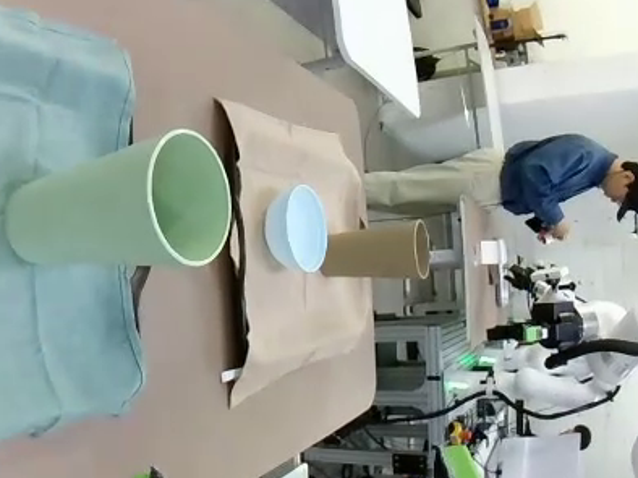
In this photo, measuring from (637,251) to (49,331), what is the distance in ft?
15.409

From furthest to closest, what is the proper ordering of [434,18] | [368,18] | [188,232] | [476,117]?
[434,18], [476,117], [368,18], [188,232]

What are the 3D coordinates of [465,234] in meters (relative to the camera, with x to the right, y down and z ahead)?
(0.564, -0.021, 2.215)

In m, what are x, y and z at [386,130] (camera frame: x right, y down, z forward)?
(0.494, -0.790, 4.226)

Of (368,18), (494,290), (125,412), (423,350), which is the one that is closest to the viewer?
(125,412)

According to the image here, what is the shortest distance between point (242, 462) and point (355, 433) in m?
2.063

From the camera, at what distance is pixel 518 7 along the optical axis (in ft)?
13.112

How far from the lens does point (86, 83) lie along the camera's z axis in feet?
1.544

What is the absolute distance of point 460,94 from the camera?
3.886 meters

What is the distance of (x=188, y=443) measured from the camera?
0.593 metres

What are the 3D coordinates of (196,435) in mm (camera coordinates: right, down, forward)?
(-131, 213, 606)

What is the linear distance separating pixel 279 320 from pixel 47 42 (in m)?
0.457

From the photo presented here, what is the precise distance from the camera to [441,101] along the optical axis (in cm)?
395.0

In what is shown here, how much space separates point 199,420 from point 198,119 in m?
0.341

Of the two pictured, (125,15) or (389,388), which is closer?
(125,15)

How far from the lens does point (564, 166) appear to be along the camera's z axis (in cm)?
245.3

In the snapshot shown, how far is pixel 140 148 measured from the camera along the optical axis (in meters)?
0.343

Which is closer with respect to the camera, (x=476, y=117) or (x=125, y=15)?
(x=125, y=15)

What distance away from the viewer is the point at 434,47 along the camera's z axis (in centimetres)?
412.6

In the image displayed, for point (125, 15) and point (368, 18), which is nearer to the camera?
point (125, 15)

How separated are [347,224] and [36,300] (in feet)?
2.160

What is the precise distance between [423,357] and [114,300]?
6.637 feet

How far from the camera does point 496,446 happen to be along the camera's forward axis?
2524mm
